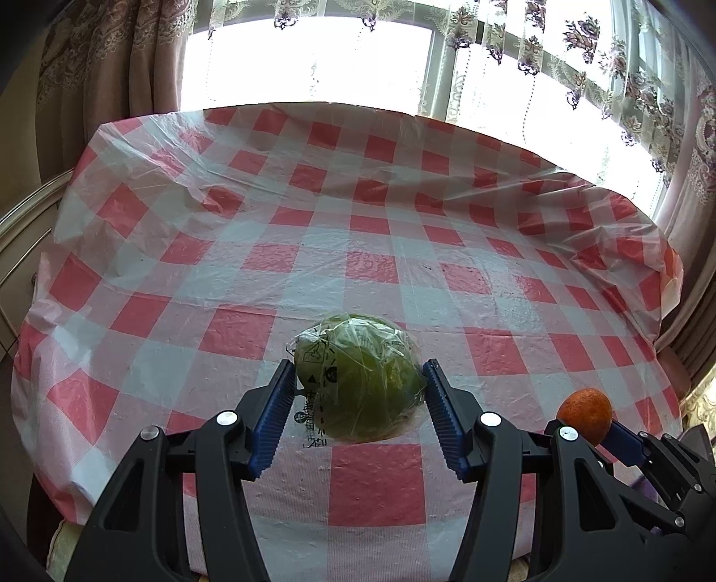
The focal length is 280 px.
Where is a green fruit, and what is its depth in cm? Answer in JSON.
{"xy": [356, 362], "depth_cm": 9.7}
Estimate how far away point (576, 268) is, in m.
0.41
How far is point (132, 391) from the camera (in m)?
0.15
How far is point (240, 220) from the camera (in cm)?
35.6
